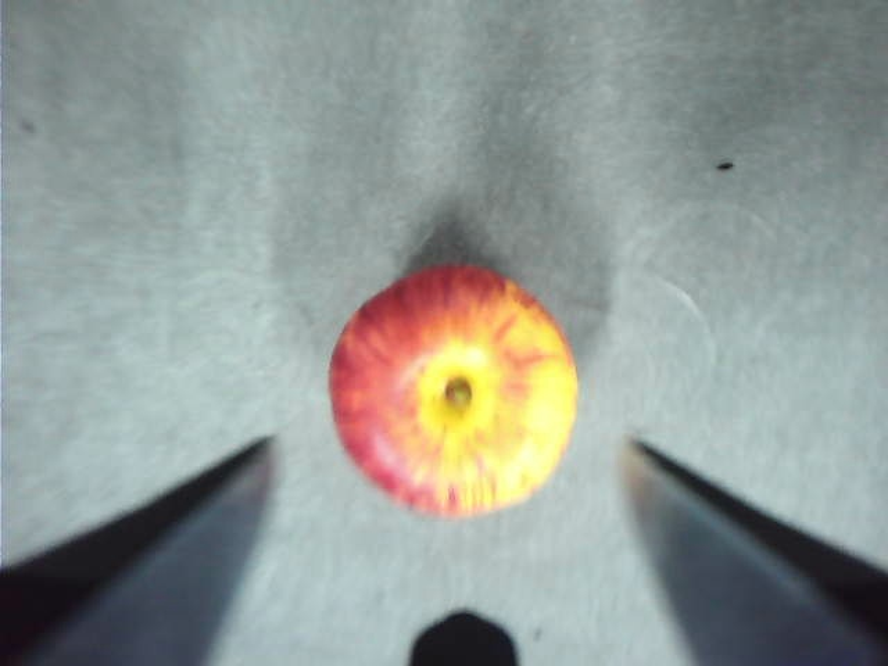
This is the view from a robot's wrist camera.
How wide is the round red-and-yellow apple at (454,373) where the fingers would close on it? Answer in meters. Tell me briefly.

Edge to edge, the round red-and-yellow apple at (454,373) spans 0.071 m.

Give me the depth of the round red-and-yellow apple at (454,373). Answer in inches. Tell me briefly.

The round red-and-yellow apple at (454,373) sits 6.8 in from the camera.

